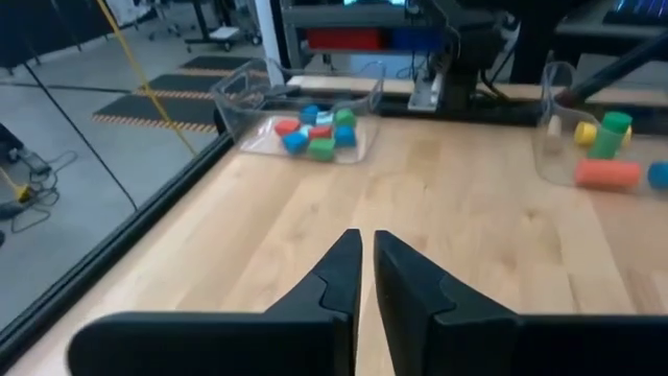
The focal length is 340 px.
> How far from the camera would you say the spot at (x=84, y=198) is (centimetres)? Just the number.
198
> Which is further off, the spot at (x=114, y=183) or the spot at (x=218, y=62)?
spot at (x=218, y=62)
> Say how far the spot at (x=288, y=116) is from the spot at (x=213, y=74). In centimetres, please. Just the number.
319
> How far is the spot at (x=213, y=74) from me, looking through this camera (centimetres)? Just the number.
330
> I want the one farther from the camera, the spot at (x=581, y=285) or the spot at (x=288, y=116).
spot at (x=288, y=116)
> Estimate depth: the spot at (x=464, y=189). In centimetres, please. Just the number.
45
